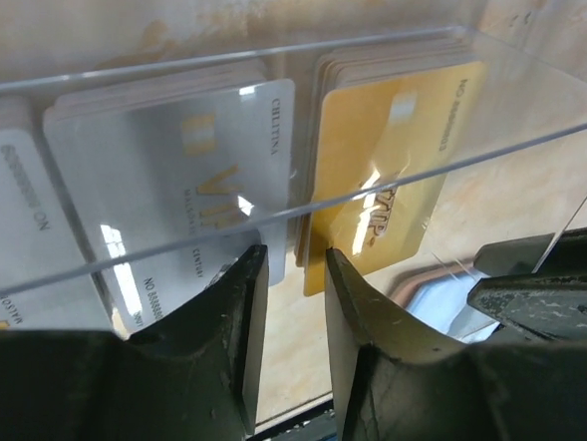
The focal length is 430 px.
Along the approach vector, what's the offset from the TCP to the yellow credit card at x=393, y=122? 0.019 m
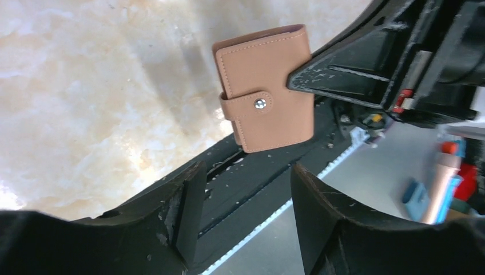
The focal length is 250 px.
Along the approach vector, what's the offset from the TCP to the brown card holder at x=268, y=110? 0.080 m
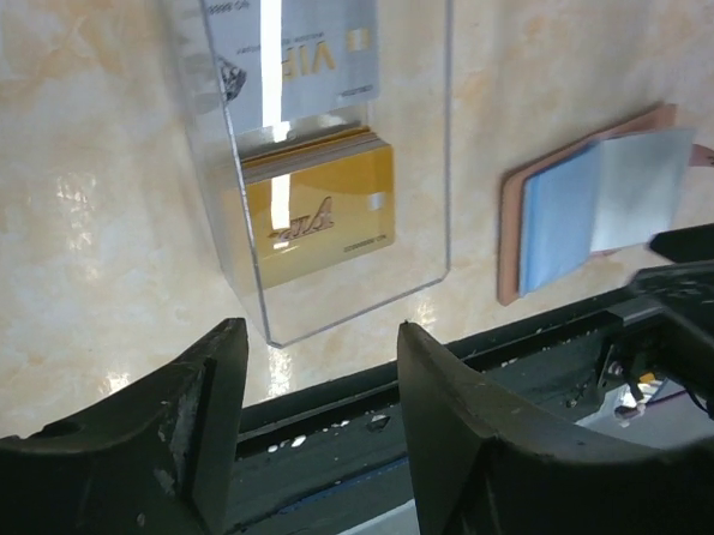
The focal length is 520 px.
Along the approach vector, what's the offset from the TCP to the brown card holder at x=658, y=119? 0.240 m
